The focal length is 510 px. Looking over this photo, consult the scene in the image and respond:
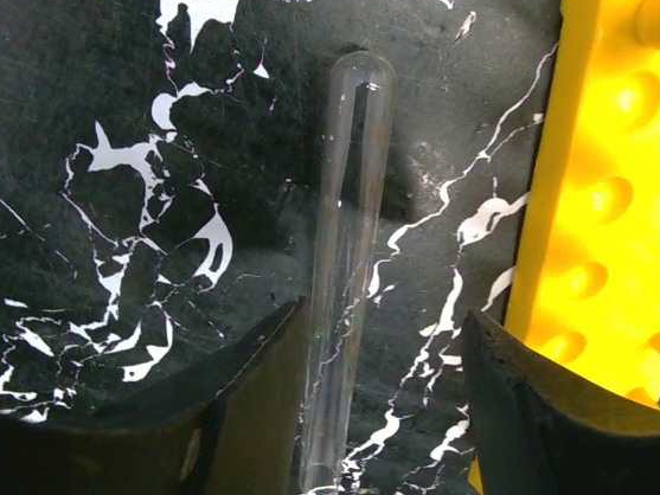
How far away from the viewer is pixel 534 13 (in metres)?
0.135

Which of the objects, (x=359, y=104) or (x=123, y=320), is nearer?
(x=359, y=104)

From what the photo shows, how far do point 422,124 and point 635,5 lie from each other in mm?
63

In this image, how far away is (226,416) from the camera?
0.249 feet

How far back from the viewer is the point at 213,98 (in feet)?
0.468

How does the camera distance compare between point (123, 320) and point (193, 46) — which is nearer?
point (193, 46)

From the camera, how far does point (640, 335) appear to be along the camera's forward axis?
0.187 m

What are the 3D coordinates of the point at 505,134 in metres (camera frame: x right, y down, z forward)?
(0.054, -0.035, 0.154)

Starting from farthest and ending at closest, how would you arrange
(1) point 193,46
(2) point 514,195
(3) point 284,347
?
1. (2) point 514,195
2. (1) point 193,46
3. (3) point 284,347

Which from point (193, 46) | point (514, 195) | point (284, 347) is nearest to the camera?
point (284, 347)

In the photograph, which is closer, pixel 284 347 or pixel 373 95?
pixel 284 347

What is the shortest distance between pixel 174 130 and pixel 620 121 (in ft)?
0.413

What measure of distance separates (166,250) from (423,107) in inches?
3.57

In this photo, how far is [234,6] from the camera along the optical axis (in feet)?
0.430

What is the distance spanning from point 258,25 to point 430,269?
9.5 centimetres

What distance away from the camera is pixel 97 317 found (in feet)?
0.586

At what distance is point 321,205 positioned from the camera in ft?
0.532

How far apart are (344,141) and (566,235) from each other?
77 mm

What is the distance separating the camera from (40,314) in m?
0.176

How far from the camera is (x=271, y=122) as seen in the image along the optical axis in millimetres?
147

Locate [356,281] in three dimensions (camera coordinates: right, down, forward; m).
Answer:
(0.010, 0.012, 0.179)

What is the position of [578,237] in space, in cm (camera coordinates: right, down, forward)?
(8.1, -0.3, 15.9)
